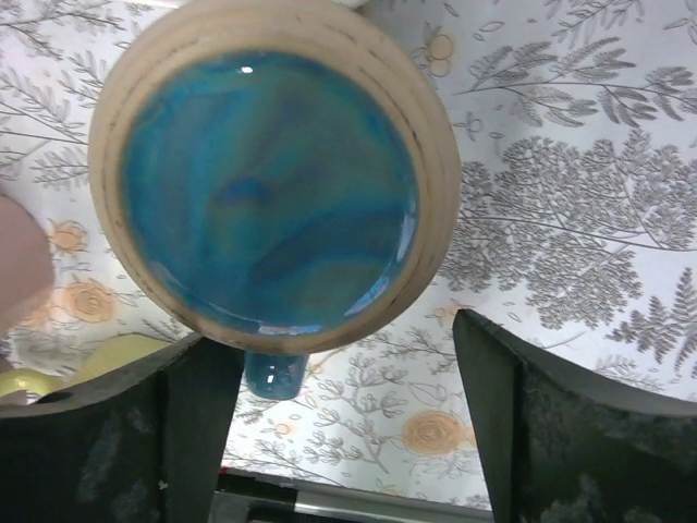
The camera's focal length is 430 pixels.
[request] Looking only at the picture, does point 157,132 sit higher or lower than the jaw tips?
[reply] Higher.
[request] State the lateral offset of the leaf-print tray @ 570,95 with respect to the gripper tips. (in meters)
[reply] Right by 0.098m.
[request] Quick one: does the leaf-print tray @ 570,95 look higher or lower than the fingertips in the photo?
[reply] Higher.
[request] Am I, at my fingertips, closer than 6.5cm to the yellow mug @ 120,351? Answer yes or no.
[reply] No.
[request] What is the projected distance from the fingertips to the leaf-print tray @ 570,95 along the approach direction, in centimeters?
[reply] ~9.5cm.
